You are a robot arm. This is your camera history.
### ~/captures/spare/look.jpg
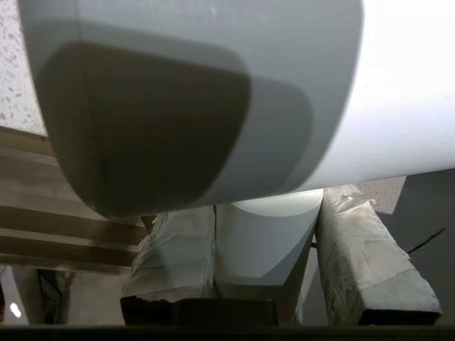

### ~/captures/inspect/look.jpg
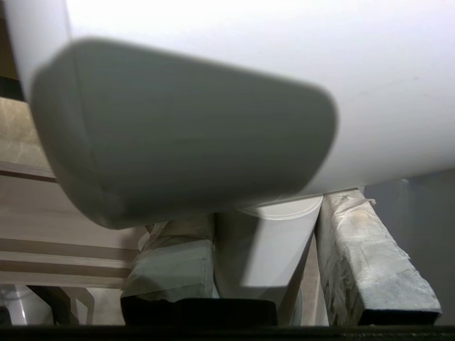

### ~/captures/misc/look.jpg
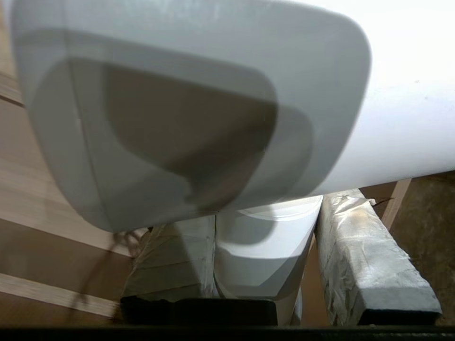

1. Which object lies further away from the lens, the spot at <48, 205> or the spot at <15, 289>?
The spot at <48, 205>.
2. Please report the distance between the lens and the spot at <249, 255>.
Approximately 99 mm.
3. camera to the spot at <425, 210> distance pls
Approximately 440 mm.
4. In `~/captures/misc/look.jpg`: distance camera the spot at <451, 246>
Approximately 387 mm.
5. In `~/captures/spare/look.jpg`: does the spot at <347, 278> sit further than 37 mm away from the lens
Yes.
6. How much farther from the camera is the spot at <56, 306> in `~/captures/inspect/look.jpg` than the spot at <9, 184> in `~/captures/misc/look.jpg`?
405 mm.
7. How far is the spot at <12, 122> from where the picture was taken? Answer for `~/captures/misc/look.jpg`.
Approximately 372 mm.
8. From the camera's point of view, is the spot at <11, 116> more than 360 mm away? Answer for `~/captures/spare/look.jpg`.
No.
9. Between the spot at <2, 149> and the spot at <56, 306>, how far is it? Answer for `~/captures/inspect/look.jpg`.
Approximately 483 mm.
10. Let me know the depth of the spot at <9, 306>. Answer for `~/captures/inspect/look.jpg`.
Approximately 720 mm.
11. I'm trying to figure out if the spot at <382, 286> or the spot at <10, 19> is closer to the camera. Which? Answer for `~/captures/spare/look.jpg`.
The spot at <382, 286>.
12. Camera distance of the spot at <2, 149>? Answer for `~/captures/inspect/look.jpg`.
Approximately 907 mm.
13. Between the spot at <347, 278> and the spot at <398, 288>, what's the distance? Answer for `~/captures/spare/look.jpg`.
Approximately 12 mm.
